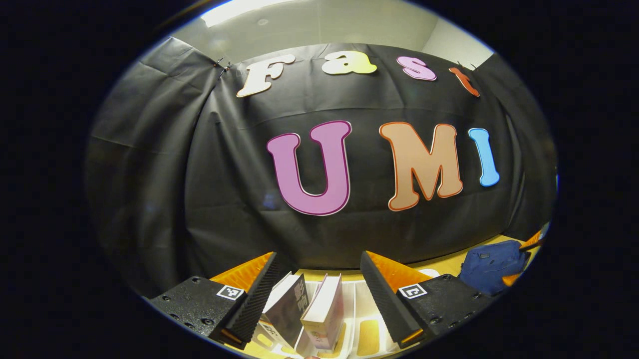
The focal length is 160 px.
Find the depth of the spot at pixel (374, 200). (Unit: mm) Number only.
477
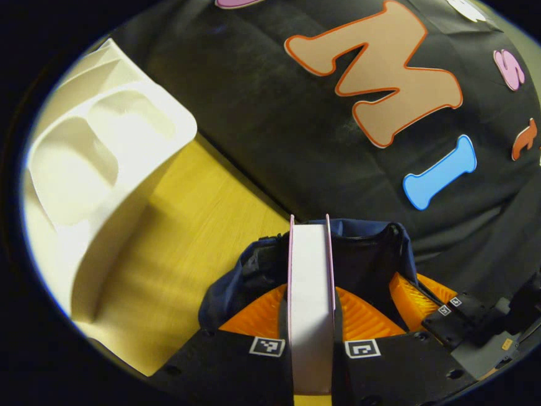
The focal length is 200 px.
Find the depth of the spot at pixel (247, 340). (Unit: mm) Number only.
69
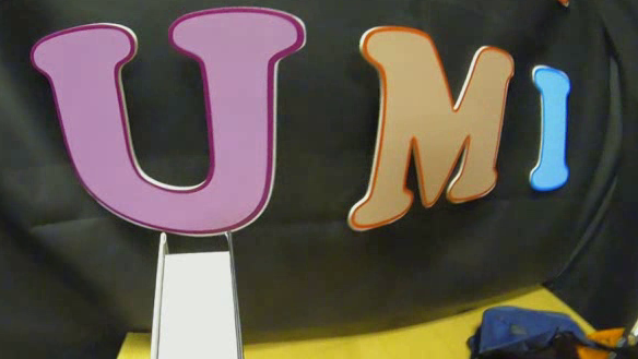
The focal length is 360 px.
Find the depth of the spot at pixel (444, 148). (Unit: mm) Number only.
512
